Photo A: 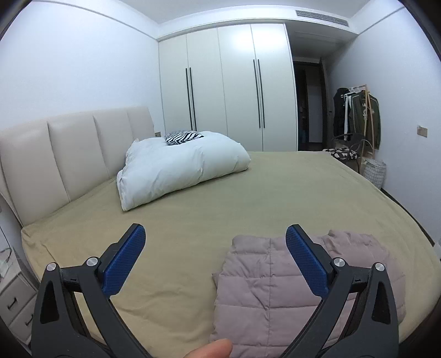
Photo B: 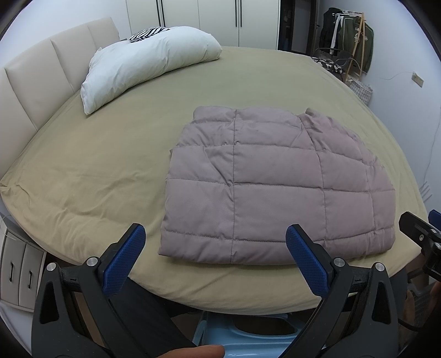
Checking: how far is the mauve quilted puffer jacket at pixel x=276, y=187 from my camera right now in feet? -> 0.7
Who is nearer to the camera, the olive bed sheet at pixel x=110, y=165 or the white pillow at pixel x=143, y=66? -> olive bed sheet
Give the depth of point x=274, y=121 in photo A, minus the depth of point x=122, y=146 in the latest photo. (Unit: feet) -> 5.5
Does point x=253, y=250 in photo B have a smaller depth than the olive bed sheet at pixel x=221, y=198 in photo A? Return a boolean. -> true
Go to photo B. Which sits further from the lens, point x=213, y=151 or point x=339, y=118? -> point x=339, y=118
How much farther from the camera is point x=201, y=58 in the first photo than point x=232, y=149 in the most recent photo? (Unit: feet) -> 5.4
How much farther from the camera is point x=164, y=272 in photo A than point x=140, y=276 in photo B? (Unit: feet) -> 0.7
